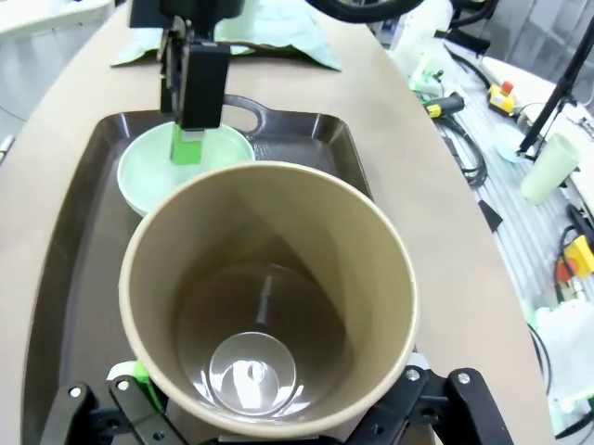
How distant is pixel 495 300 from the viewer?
11.49 inches

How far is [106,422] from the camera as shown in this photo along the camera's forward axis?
8.1cm

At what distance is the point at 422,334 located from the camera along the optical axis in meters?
0.264

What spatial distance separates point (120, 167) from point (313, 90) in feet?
1.010

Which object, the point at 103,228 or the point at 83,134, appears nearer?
the point at 103,228

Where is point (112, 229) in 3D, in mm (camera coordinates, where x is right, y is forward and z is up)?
(-161, 277, 0)

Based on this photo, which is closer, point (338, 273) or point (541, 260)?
point (338, 273)

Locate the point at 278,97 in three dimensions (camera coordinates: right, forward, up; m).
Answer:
(-0.015, 0.432, 0.178)

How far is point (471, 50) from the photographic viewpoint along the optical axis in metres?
1.922

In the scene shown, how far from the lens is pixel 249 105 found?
0.362 meters

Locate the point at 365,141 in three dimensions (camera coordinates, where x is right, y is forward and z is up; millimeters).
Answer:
(93, 402, 109)

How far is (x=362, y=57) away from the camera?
55.5 cm

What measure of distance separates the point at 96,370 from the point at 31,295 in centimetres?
9.8

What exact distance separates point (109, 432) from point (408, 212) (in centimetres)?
32.8

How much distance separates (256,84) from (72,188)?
0.288 metres

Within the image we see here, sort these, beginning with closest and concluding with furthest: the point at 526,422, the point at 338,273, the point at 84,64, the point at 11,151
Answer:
1. the point at 338,273
2. the point at 526,422
3. the point at 11,151
4. the point at 84,64

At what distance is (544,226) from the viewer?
580 millimetres

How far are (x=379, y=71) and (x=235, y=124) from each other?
0.302m

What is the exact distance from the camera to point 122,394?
0.270 feet

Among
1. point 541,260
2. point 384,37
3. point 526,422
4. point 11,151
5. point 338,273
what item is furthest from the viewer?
point 384,37

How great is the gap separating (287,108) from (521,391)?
0.421 m

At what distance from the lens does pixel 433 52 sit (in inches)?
29.35
